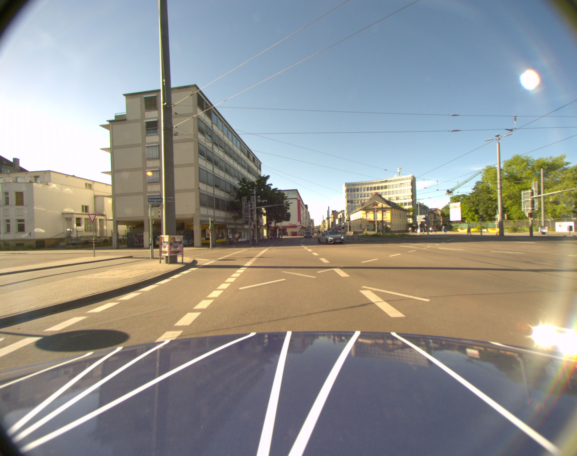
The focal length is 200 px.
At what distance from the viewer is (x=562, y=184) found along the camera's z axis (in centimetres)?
4767

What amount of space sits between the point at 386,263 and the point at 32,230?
44.1 m

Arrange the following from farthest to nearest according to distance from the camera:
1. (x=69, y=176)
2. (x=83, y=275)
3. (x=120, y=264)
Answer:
(x=69, y=176), (x=120, y=264), (x=83, y=275)

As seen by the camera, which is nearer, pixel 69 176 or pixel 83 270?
pixel 83 270

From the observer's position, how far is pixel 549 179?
173 feet

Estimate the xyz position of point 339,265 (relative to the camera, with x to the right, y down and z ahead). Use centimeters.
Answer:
(228, 163, 931)

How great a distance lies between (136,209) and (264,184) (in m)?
17.1

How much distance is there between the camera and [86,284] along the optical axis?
6.02m

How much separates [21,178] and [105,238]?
1453cm

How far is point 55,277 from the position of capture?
8008 millimetres

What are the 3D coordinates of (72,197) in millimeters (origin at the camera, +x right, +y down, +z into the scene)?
(-34736, -5296, 32471)

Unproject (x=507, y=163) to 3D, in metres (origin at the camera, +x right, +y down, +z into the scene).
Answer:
(66.16, -20.34, 61.56)

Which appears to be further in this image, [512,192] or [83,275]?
[512,192]

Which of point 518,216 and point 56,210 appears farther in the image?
point 518,216

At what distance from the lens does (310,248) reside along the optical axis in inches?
764

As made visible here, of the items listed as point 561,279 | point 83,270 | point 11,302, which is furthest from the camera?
point 83,270

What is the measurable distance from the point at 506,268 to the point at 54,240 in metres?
48.4

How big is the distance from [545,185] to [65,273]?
9279 cm

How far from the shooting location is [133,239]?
27.6m

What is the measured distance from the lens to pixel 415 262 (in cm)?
965

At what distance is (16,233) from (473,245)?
175 ft

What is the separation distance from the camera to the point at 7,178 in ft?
99.6

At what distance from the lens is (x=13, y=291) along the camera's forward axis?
20.0 feet
